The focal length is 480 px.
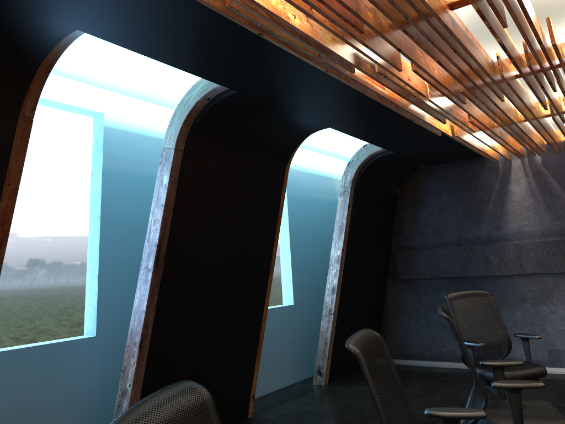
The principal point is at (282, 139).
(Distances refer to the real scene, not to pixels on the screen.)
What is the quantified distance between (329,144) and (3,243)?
18.7ft

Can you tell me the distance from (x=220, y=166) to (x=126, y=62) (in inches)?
53.1

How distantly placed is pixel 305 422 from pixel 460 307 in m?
2.01

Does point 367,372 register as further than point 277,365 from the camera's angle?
No

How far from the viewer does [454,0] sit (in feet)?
9.88

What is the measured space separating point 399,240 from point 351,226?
1.55 meters

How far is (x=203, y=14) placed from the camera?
2.87 m

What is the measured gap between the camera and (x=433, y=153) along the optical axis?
6.96m

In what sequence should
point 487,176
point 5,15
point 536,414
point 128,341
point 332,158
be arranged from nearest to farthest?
point 5,15 → point 536,414 → point 128,341 → point 487,176 → point 332,158

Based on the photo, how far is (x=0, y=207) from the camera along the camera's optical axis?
317 centimetres

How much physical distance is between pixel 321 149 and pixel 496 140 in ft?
10.7

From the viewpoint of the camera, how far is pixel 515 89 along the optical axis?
13.7 ft

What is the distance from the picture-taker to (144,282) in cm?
423

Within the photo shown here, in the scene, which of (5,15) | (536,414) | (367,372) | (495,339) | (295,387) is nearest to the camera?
(367,372)

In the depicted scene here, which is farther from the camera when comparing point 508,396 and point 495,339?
point 495,339

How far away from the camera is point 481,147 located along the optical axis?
6.39 metres

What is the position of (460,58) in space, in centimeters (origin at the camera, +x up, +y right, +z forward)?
(58, 127, 343)

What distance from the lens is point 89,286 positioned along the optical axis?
4.80 meters

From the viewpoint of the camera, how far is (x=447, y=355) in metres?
7.30

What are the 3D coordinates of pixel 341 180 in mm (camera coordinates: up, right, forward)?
(-601, 860, 7020)

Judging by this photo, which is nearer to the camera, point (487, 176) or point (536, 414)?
point (536, 414)

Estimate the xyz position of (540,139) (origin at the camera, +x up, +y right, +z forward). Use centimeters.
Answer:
(0, 355, 666)

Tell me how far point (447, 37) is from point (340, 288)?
15.2 ft
